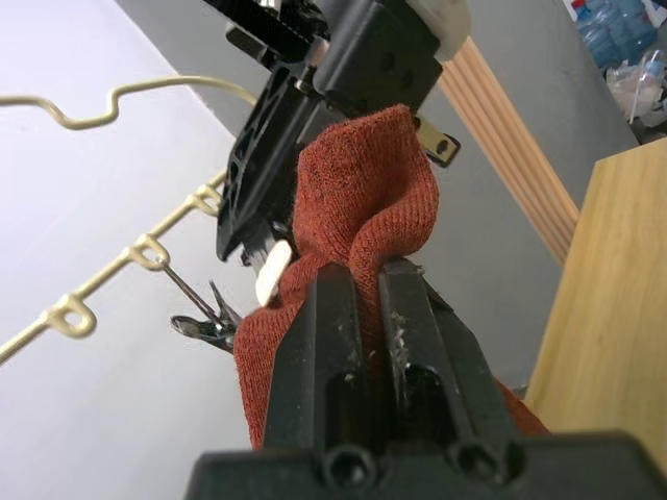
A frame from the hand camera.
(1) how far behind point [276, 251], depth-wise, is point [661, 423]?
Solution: Close to 9.4 centimeters.
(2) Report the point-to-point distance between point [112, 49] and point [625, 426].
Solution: Around 107.6 centimeters, point to point.
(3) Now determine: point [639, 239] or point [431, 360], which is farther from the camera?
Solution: The farther one is point [639, 239].
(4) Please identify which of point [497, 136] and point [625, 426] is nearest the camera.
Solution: Point [625, 426] is closest.
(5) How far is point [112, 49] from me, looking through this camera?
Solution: Looks like 89.0 centimeters.
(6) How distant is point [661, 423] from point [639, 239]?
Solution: Just about 17.7 centimeters.
